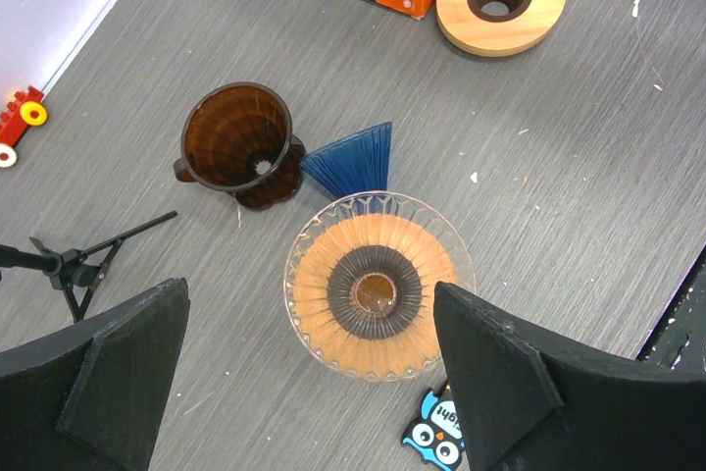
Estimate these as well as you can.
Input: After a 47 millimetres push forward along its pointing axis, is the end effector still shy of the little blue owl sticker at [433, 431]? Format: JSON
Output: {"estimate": false}
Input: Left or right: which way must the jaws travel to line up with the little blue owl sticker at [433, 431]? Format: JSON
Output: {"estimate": "right"}
